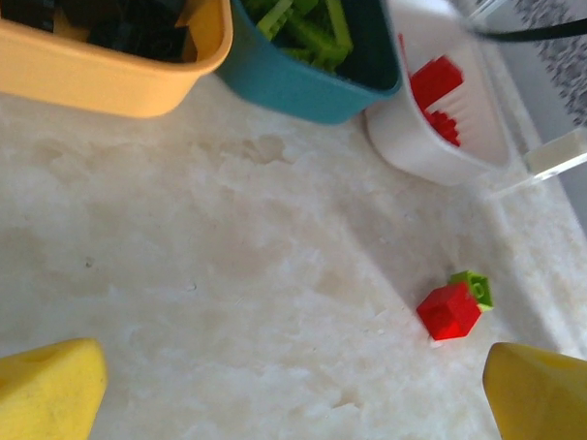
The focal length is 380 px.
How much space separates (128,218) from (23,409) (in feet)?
0.543

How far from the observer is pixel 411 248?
14.00 inches

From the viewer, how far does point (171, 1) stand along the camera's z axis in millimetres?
256

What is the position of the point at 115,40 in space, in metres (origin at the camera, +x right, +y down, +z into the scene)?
(-0.110, -0.112, 0.234)

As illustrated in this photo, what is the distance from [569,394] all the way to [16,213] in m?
0.229

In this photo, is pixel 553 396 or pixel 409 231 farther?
pixel 409 231

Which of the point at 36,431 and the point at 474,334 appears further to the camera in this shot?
the point at 474,334

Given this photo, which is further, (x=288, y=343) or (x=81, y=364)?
(x=288, y=343)

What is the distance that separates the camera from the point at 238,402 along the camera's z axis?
217 millimetres

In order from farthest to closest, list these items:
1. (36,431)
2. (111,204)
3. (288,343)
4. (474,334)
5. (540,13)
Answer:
(540,13), (474,334), (288,343), (111,204), (36,431)

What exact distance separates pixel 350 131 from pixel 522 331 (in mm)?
285

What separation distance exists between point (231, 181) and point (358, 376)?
165 mm

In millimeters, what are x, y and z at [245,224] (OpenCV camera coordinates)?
(-33, 3, 265)

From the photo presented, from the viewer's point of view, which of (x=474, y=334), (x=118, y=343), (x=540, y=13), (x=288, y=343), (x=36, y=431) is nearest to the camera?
(x=36, y=431)

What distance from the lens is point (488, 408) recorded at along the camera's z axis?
0.333 m

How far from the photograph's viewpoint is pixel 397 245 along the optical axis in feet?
1.135

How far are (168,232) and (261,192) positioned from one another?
0.078m

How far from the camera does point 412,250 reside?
0.355m

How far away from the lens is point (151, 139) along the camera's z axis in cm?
24.9

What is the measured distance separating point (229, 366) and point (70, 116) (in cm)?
17.5

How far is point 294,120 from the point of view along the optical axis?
332 mm

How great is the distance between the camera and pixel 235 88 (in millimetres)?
293

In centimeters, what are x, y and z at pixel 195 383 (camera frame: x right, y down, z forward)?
(-5.4, 9.0, 20.8)
